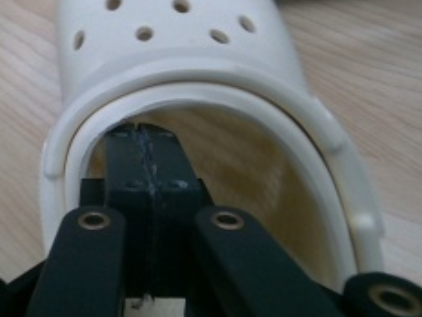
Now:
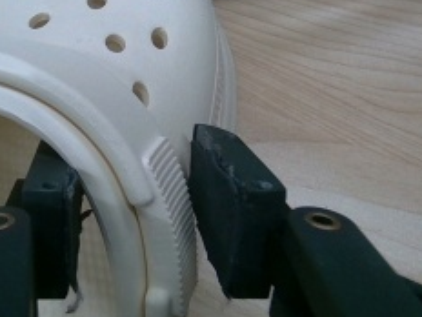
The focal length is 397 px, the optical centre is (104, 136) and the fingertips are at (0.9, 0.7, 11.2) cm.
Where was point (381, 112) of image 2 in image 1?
[412, 131]
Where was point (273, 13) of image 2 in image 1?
[322, 27]
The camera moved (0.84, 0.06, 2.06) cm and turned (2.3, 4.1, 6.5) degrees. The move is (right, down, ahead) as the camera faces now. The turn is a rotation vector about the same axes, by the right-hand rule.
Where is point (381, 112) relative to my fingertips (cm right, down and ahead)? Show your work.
Same point in image 1: (412, 131)
Lens distortion: small, but there's too little parallax to triangulate reliably
Depth ≈ 16.5 cm
Right of the camera = (x - centre x) × depth / focal length = (381 - 104) × 16.5 / 397 = 11.5 cm
Down from the camera = (y - centre y) × depth / focal length = (112 - 136) × 16.5 / 397 = -1.0 cm
Offset = (right, down, depth) - fingertips = (11.5, -1.0, 16.5) - (0.9, 0.7, 11.2) = (10.6, -1.7, 5.3) cm
Between the fingers? no
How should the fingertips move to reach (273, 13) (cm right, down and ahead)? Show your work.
Same point in image 1: (322, 27)
Lens distortion: small
Without the rotation = (322, 27) rotated by (-2.3, -4.1, -6.5) degrees = (272, 26)
Disparity in y = 26 - 13 = 13 px
Pixels from centre = 26 - 136 = -110 px
Depth = (focal length × move down - pixels from centre × move ahead) / disparity = (397 × 0.06 - (-110) × 2.06) / 13 = (23.82 - (-226.6)) / 13 = 250.42 / 13 = 19.3 cm
Right of the camera = (x - centre x) × depth / focal length = (273 - 104) × 19.3 / 397 = 8.2 cm
Down from the camera = (y - centre y) × depth / focal length = (13 - 136) × 19.3 / 397 = -6.0 cm
Offset = (right, down, depth) - fingertips = (8.2, -6.0, 19.3) - (0.9, 0.7, 11.2) = (7.3, -6.7, 8.1) cm
Between the fingers? no
